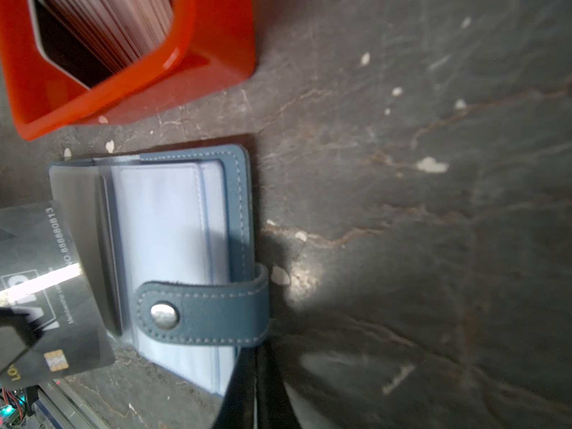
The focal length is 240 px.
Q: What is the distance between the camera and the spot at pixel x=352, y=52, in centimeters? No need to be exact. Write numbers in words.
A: seven centimetres
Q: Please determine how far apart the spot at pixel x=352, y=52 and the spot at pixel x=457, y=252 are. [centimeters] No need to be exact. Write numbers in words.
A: six centimetres
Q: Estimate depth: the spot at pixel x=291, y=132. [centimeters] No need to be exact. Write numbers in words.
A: eight centimetres
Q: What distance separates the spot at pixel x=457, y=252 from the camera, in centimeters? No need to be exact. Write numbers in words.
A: seven centimetres
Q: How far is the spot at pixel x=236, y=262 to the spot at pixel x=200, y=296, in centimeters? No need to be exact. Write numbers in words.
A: two centimetres
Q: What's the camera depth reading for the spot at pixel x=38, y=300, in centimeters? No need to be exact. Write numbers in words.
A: ten centimetres
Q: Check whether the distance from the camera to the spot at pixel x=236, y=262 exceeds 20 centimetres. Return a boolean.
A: false
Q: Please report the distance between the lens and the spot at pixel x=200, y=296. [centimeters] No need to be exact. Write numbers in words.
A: seven centimetres
